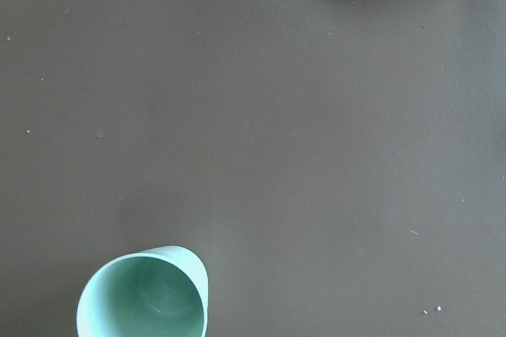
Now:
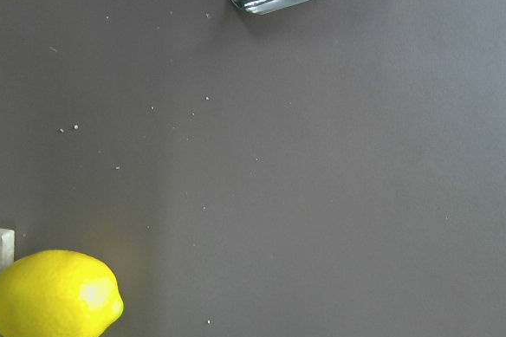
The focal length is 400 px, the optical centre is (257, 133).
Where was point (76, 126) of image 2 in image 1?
[439, 308]
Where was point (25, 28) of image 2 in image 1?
[388, 213]
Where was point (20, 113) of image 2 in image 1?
[385, 297]
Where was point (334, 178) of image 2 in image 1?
out of view
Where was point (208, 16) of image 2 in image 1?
out of view
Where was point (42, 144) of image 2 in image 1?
[407, 327]
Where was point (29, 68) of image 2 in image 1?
[392, 252]
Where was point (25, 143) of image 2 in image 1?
[390, 326]
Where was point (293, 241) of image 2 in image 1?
out of view
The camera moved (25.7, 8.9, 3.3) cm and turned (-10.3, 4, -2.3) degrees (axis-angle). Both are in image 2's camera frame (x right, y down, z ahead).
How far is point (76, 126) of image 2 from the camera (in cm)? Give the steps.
In image 1: (439, 308)
Lens distortion: small
With the camera's turn undone = (439, 308) rotated by (10.3, -4, 2.3) degrees = (392, 230)
Shift in x = 392 − 76 = 316 px
Pixels from centre = 392 − 257 = 135 px
Depth = (focal length × move right − pixels from centre × move ahead) / shift = (400 × 25.7 − 135 × 3.3) / 316 = (10280 − 445.5) / 316 = 9834.5 / 316 = 31.1 cm
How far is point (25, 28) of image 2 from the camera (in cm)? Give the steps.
In image 1: (388, 213)
Lens distortion: small
With the camera's turn undone = (388, 213) rotated by (10.3, -4, 2.3) degrees = (354, 144)
Shift in x = 354 − 25 = 329 px
Pixels from centre = 354 − 257 = 97 px
Depth = (focal length × move right − pixels from centre × move ahead) / shift = (400 × 25.7 − 97 × 3.3) / 329 = (10280 − 320.1) / 329 = 9959.9 / 329 = 30.3 cm
